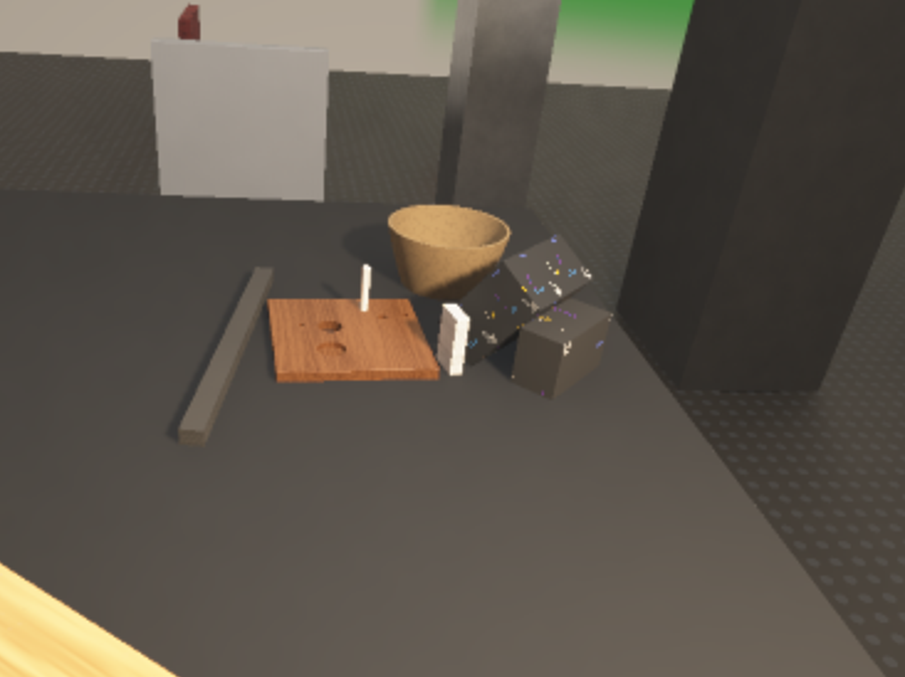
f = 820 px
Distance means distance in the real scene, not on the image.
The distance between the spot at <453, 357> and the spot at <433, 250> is 14 cm.
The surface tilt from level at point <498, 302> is 90 deg.
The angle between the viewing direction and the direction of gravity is 63 deg.
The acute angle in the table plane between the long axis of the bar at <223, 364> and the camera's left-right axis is 89 deg.
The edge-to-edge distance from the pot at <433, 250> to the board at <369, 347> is 3 cm.
